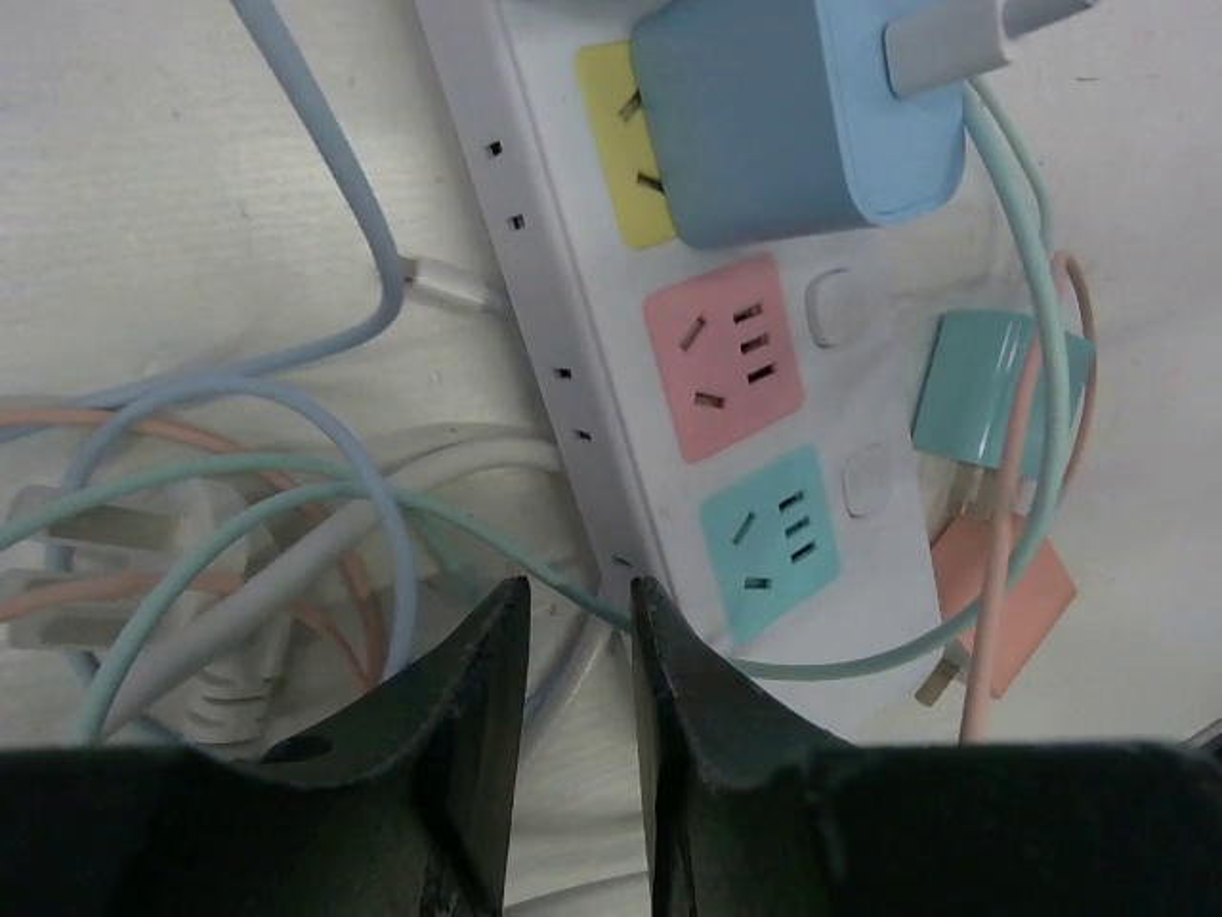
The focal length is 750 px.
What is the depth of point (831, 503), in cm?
16.9
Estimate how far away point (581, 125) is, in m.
0.124
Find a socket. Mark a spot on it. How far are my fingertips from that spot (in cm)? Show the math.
Where the fingertips would meet: at (582, 588), depth ≈ 14.8 cm
Socket: at (718, 325), depth ≈ 14.5 cm
Ahead = object depth − fingertip depth = 14.5 − 14.8 = -0.3 cm
Right of the fingertips ≈ 2.7 cm
Down from the fingertips ≈ -5.1 cm
Distance = √(ahead² + right² + down²) = √((-0.3)² + 2.7² + (-5.1)²) = 5.8 cm
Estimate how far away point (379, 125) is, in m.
0.143
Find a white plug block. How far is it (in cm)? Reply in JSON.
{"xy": [948, 42], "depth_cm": 9.7}
